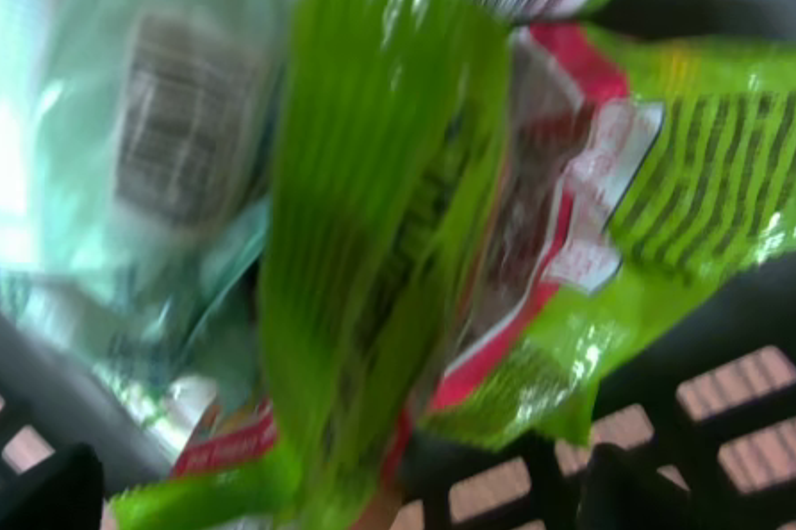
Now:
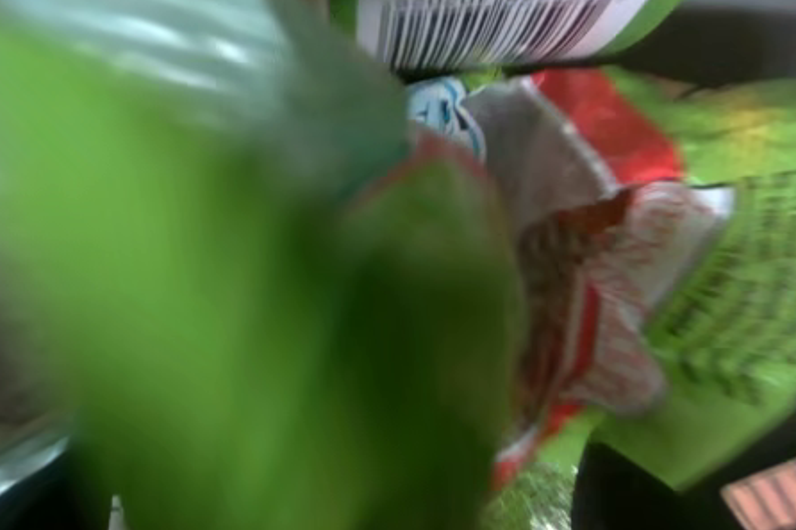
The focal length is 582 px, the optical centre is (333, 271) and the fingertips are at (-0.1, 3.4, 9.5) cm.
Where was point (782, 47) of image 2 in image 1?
[732, 21]
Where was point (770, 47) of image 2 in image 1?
[723, 21]
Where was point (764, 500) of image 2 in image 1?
[709, 388]
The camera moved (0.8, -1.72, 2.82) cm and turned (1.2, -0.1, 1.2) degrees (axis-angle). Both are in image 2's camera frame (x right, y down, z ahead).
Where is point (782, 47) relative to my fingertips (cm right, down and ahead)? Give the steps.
In image 1: (732, 21)
Lens distortion: small
Without the rotation = (732, 21) rotated by (-1.2, 0.1, -1.2) degrees = (725, 27)
Disparity in x = 725 - 782 = -57 px
Pixels from centre = 725 - 333 = 392 px
Depth = (focal length * move right - pixels from centre * move ahead) / disparity = (582 * 0.8 - 392 * 2.82) / (-57) = (465.6 - 1105.44) / (-57) = -639.84 / (-57) = 11.2 cm
Right of the camera = (x - centre x) * depth / focal length = (782 - 333) * 11.2 / 582 = 8.6 cm
Down from the camera = (y - centre y) * depth / focal length = (47 - 271) * 11.2 / 582 = -4.3 cm
Offset = (right, down, depth) - fingertips = (8.6, -4.3, 11.2) - (-0.1, 3.4, 9.5) = (8.7, -7.7, 1.7) cm
Between the fingers? no
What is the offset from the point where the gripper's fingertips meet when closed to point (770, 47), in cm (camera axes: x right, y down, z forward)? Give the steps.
In image 1: (723, 21)
Lens distortion: small
Without the rotation = (723, 21) rotated by (-1.2, 0.1, -1.2) degrees = (716, 27)
Disparity in x = 716 - 770 = -54 px
Pixels from centre = 716 - 333 = 383 px
Depth = (focal length * move right - pixels from centre * move ahead) / disparity = (582 * 0.8 - 383 * 2.82) / (-54) = (465.6 - 1080.06) / (-54) = -614.46 / (-54) = 11.4 cm
Right of the camera: about 8.7 cm
Down from the camera: about -4.5 cm
Offset = (right, down, depth) - fingertips = (8.7, -4.5, 11.4) - (-0.1, 3.4, 9.5) = (8.8, -7.9, 1.9) cm
Between the fingers? no
